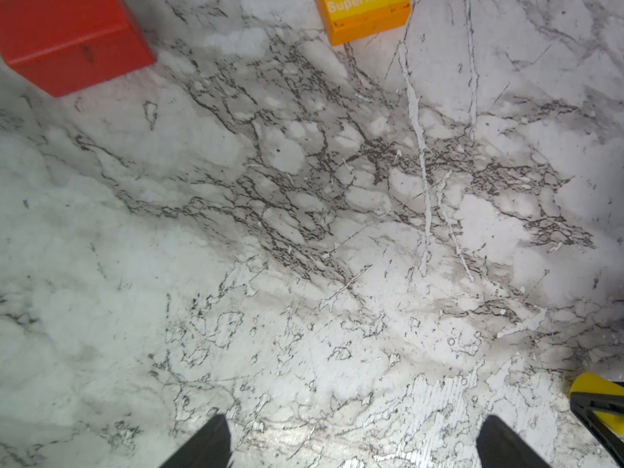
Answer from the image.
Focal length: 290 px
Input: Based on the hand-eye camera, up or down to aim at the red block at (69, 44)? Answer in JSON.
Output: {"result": "up"}
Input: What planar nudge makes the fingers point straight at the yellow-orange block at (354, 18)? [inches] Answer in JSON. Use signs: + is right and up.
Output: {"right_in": 0.1, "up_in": 5.4}
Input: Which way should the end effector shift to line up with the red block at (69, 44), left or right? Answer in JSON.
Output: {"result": "left"}
